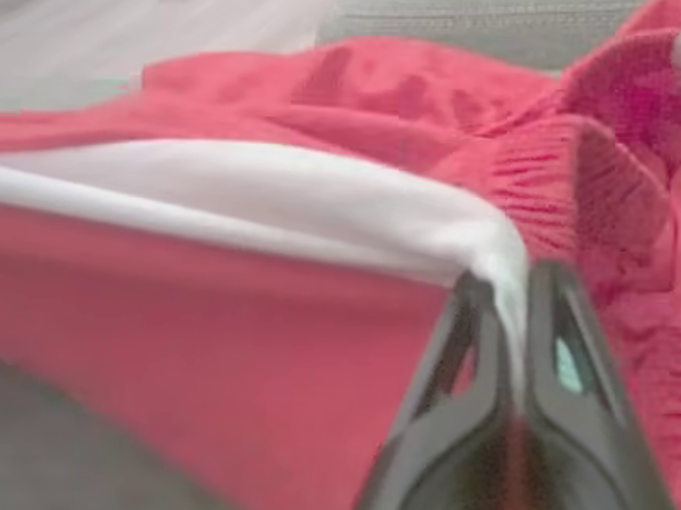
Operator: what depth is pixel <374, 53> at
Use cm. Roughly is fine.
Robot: About 31 centimeters from the camera.
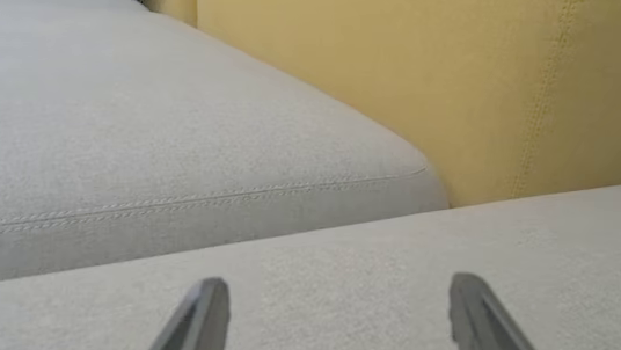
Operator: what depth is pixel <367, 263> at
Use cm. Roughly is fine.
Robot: About 31 centimeters from the camera.
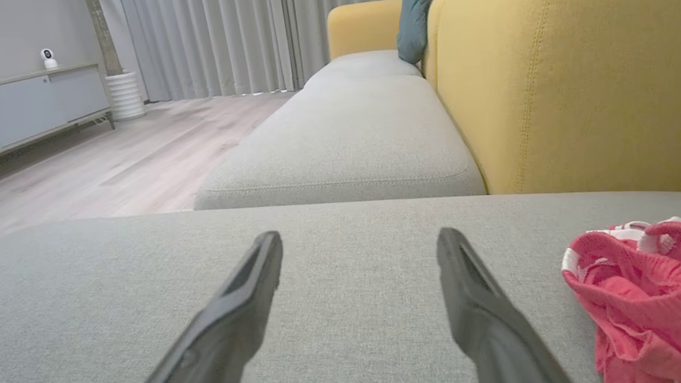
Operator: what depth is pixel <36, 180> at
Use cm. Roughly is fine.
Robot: About 208 centimeters from the camera.
